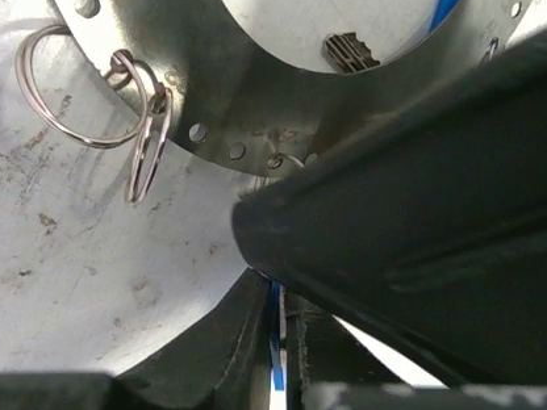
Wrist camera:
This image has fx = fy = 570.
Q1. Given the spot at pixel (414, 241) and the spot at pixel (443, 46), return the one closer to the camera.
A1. spot at pixel (414, 241)

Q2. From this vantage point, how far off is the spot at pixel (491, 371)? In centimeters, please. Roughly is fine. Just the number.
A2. 9

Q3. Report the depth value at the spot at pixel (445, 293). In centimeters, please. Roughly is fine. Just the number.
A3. 9

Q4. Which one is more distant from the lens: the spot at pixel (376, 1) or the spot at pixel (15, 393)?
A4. spot at pixel (376, 1)

